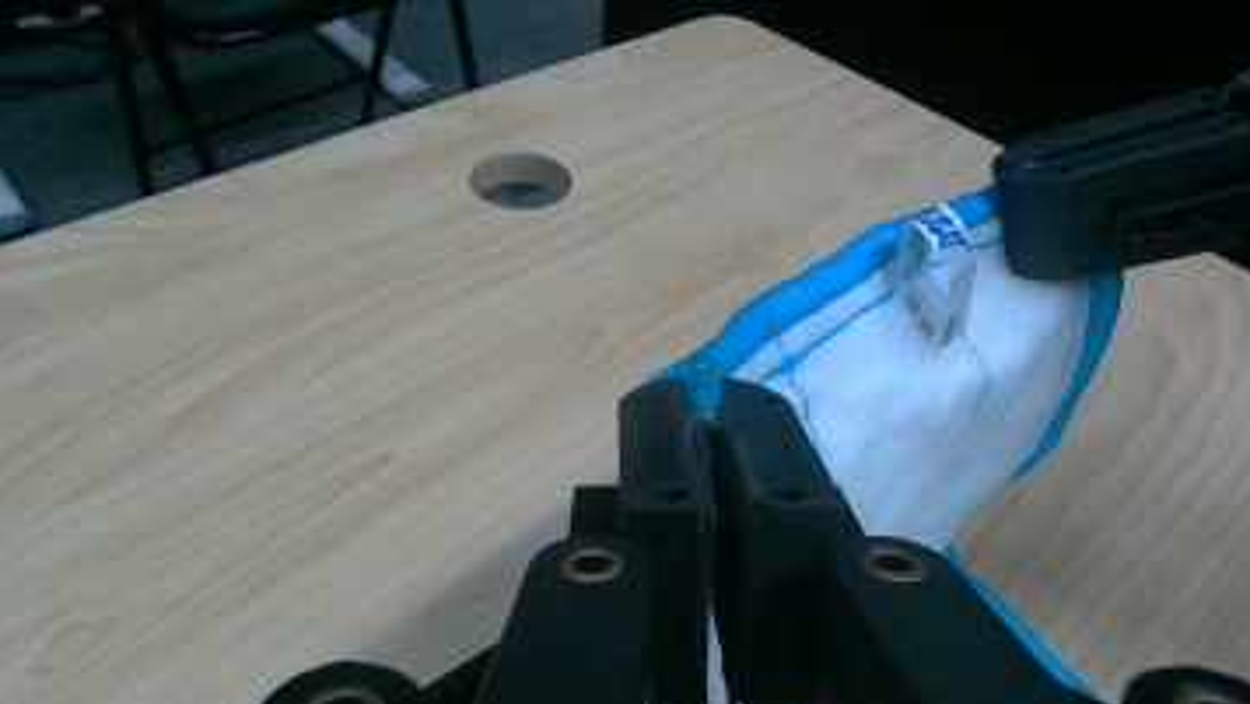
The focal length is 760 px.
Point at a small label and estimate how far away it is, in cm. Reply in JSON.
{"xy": [940, 260], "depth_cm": 11.6}
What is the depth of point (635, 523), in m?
0.08
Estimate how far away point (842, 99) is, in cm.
45.9
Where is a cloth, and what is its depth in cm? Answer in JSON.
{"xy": [933, 387], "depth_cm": 12.4}
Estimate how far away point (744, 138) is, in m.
0.42
